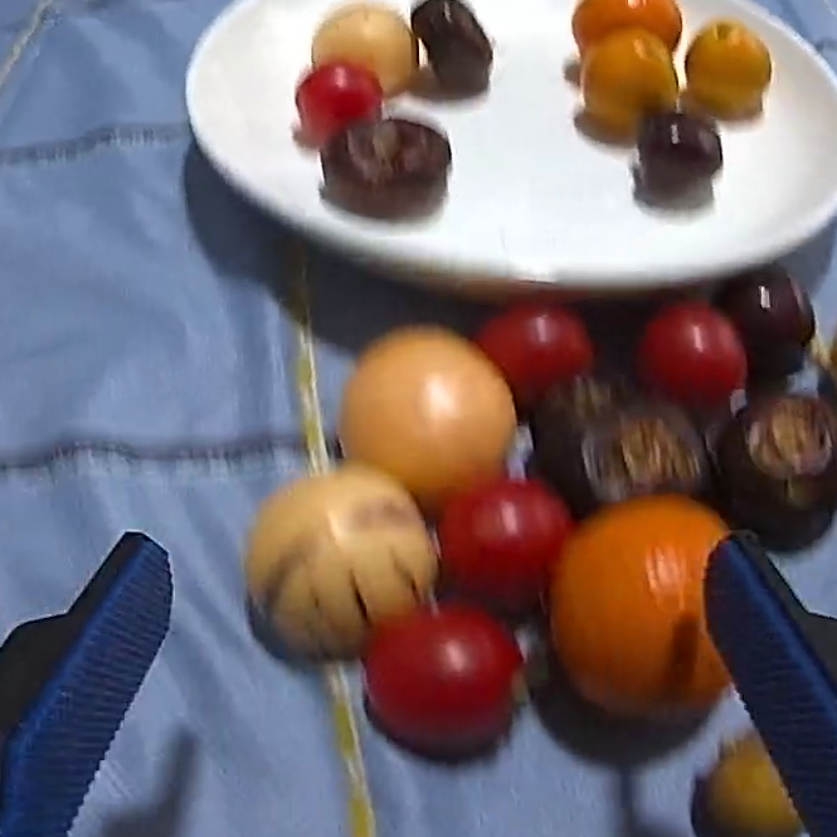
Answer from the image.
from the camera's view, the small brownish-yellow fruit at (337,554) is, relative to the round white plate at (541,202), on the left.
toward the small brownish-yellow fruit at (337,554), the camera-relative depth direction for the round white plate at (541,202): closer
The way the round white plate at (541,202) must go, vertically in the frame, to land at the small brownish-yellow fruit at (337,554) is down.
